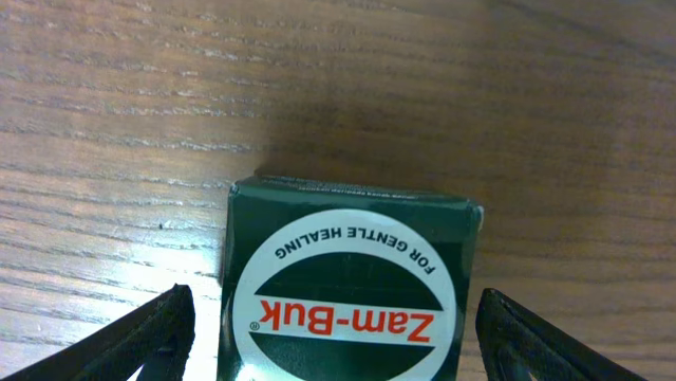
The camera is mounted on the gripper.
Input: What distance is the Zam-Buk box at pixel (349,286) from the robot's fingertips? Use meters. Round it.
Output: 0.02 m
